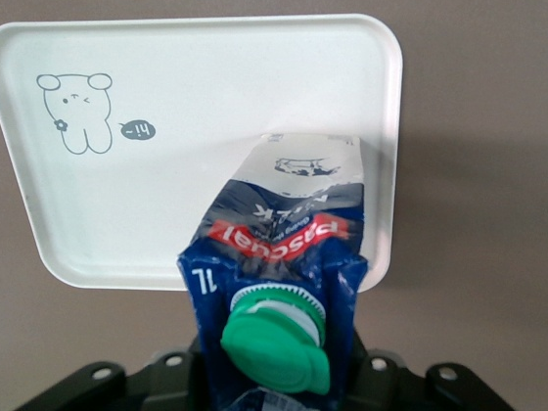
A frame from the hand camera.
Jaw opening for the green cap seen at x=272, y=339? No need to be exact. -> 31mm
Is the green cap seen at x=272, y=339 nearer to the camera than the tray seen at x=170, y=100, or the other way round? -> the green cap
Roughly how far is the green cap seen at x=272, y=339 from the tray seen at x=170, y=100 in the actual scene? No need to be exact. -> 235mm
